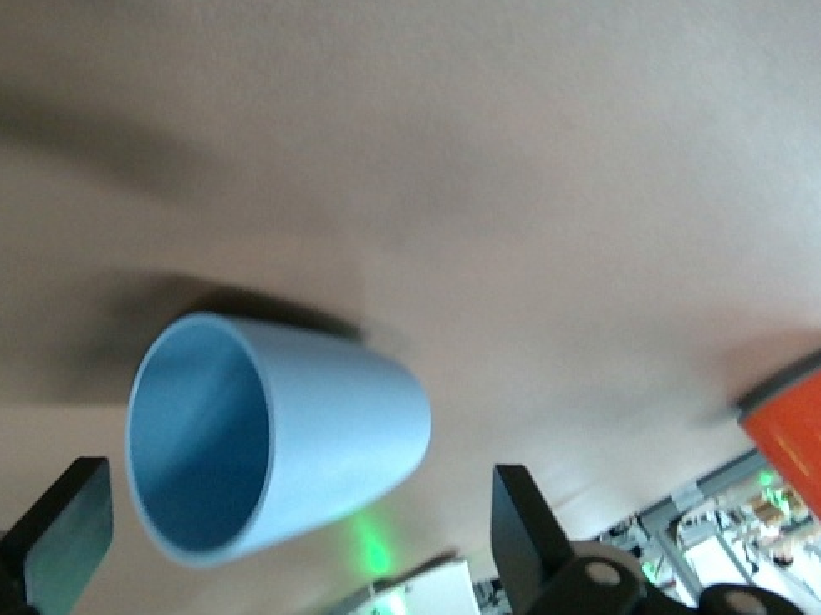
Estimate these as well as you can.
width of the cup located at (305, 423)	11.0 cm
